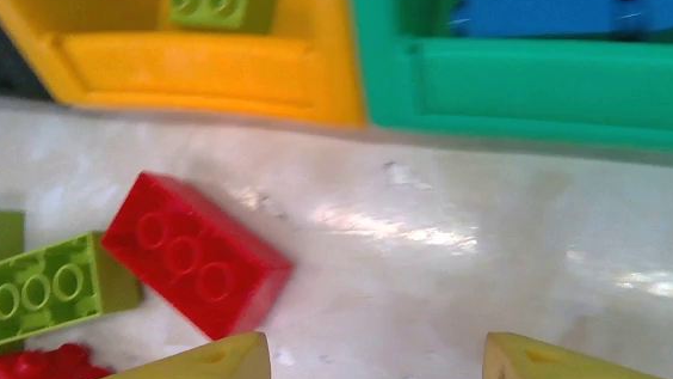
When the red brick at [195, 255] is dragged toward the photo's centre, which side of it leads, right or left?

right

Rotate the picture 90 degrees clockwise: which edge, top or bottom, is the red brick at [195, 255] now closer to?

top

